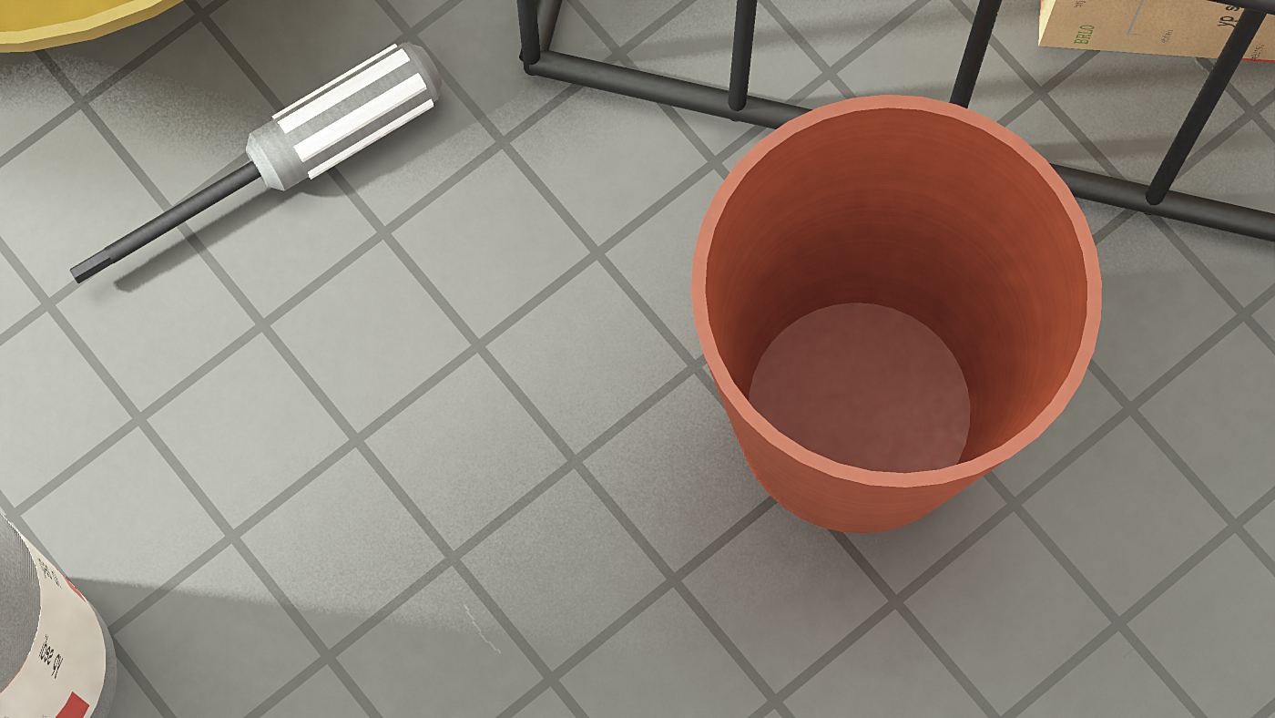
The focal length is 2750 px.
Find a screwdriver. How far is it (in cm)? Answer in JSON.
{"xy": [307, 138], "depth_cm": 67.8}
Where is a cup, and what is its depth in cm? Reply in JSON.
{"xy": [892, 305], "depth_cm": 67.8}
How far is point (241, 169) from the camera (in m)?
0.682
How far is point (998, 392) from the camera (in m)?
0.645
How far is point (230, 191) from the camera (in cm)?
68.2
